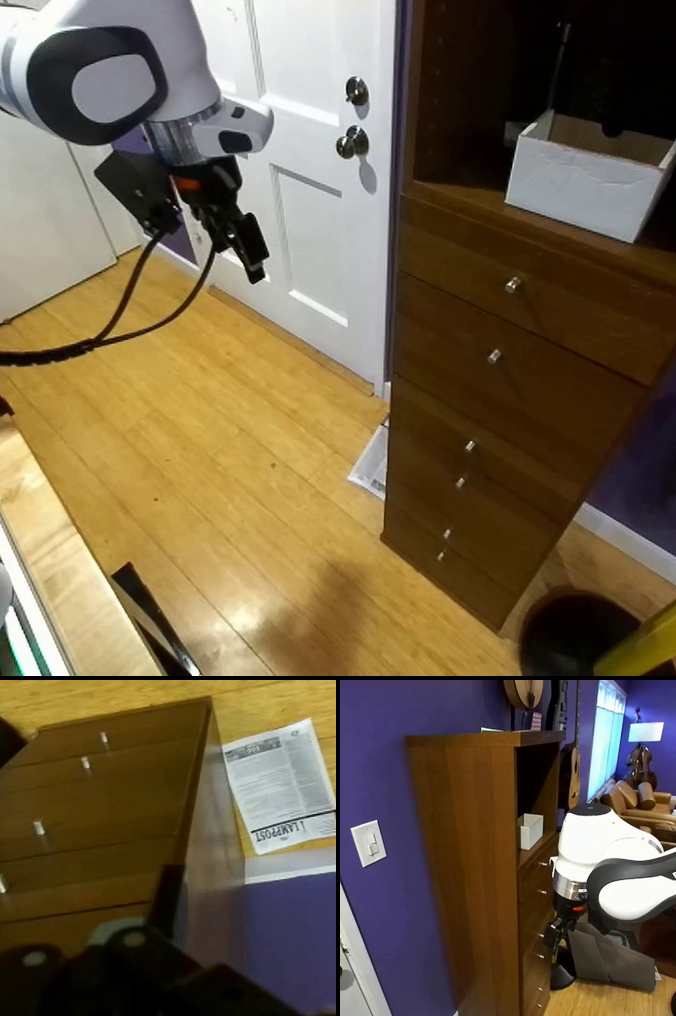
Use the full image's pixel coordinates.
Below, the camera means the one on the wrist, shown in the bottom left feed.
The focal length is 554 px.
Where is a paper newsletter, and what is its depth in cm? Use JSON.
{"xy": [283, 786], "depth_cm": 125.2}
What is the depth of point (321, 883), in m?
1.230
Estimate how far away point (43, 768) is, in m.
0.918
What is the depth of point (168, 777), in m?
0.778
